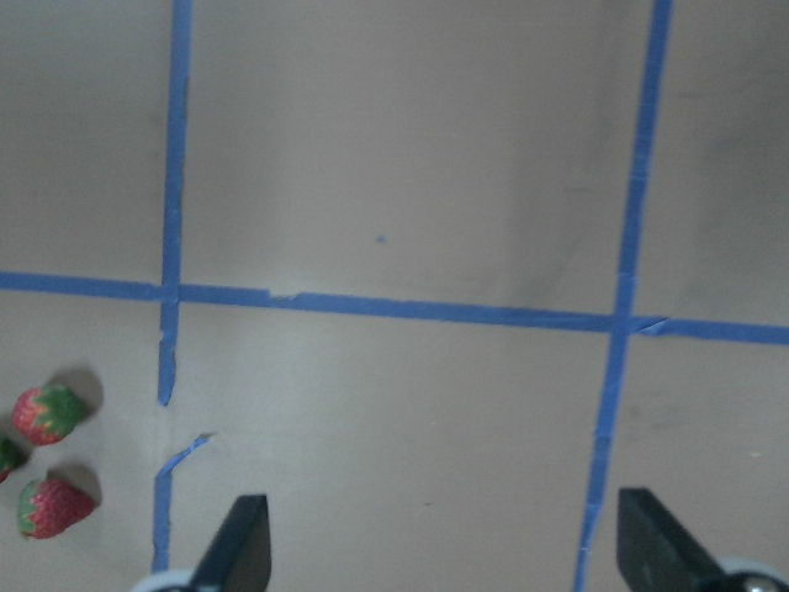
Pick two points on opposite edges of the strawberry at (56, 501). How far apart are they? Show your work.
Real span ≈ 2.7 cm
Edges: (56, 480), (56, 533)
Span in the image = 533 - 480 = 53 px
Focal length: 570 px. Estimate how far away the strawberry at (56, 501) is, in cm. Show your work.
Depth = focal length × real span / span in the image = 570 × 2.7 / 53 = 29.0 cm
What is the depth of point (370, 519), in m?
0.321
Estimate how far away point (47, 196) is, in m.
0.303
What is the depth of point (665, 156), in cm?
29.1
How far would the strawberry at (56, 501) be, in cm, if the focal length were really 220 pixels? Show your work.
Depth = focal length × real span / span in the image = 220 × 2.7 / 53 = 11.2 cm
